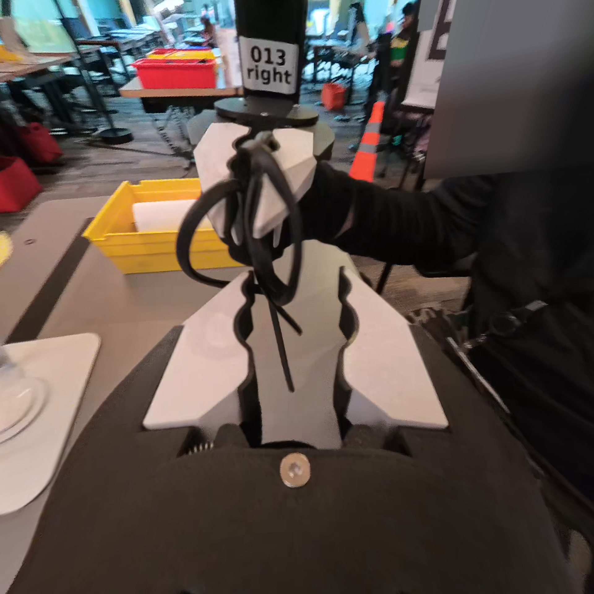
depth gap pixel (131, 48) vs pixel (49, 307):
3.9 m.
depth excess of pixel (113, 2) over pixel (217, 424):
4.6 m.
pixel (391, 174) distance from lens:
2.6 m.
larger camera distance pixel (178, 334) or pixel (84, 35):
Pixel (84, 35).
distance pixel (113, 2) to pixel (217, 424):
8.0 m.
